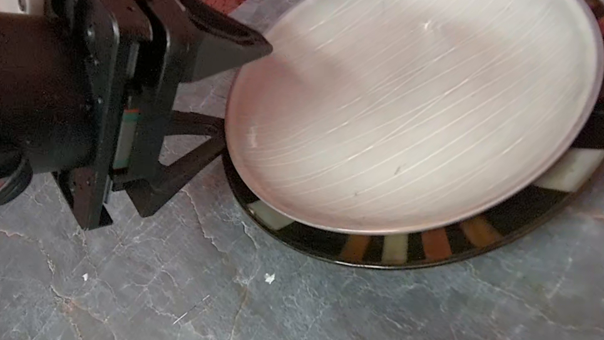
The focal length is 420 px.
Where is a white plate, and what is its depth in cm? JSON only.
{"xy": [415, 84], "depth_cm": 25.1}
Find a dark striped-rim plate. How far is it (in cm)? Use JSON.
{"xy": [427, 244], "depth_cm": 19.1}
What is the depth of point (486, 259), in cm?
20.2
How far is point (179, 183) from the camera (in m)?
0.221
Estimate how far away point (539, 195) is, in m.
0.183
